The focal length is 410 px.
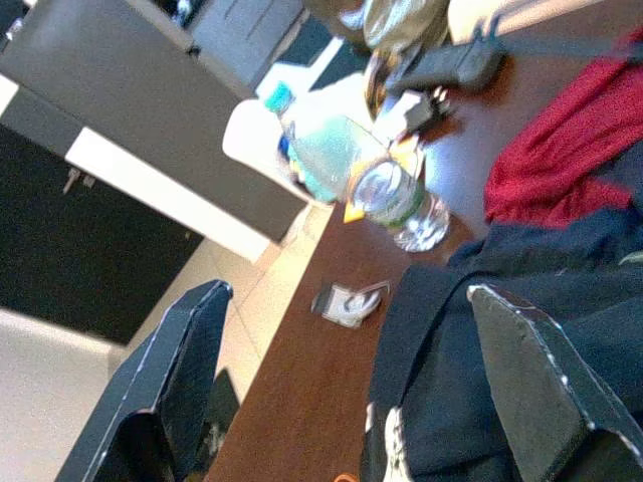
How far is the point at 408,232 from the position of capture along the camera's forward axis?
0.48 metres

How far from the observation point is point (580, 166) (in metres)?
0.35

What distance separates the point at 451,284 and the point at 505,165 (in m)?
0.24

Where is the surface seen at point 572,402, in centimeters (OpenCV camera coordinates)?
(4.2, 2.8, 6.9)

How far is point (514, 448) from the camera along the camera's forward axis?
8.6 cm

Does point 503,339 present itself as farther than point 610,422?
Yes

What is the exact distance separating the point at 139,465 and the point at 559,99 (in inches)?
17.57

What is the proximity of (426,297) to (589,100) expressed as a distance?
9.71 inches

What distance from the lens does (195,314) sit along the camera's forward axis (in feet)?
0.28

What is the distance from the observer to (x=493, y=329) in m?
0.10

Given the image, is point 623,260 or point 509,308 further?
point 623,260

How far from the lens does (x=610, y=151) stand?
330mm

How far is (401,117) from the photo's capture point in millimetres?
713

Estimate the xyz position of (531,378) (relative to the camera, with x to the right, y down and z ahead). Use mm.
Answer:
(41, 27, 81)

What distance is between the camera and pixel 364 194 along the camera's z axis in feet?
1.44

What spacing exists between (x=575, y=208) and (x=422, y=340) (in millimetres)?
197

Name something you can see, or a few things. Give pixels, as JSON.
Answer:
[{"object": "brown tabletop", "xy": [301, 391]}, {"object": "plastic water bottle", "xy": [366, 171]}]

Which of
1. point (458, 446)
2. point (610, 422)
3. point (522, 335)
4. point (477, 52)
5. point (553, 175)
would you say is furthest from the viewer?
point (477, 52)
